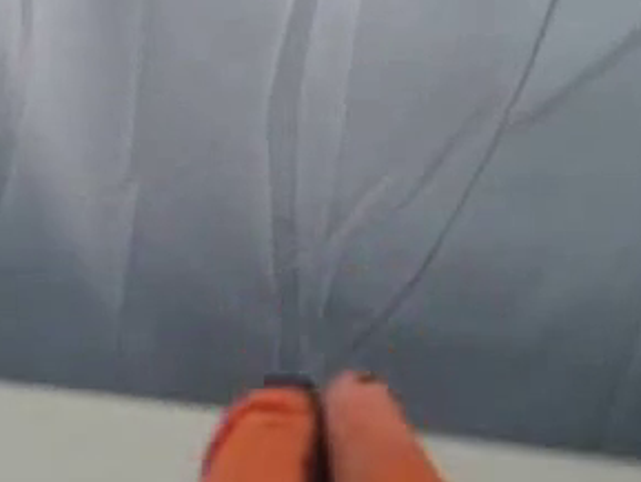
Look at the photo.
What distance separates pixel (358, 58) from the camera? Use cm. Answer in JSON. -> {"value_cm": 76.0}
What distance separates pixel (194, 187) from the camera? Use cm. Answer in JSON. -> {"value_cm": 79.7}
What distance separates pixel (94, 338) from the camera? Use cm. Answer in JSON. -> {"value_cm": 84.5}
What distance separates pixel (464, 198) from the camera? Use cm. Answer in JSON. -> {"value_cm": 80.7}
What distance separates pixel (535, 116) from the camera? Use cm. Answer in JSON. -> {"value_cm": 78.0}
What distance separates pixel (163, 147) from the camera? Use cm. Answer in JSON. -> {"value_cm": 78.2}
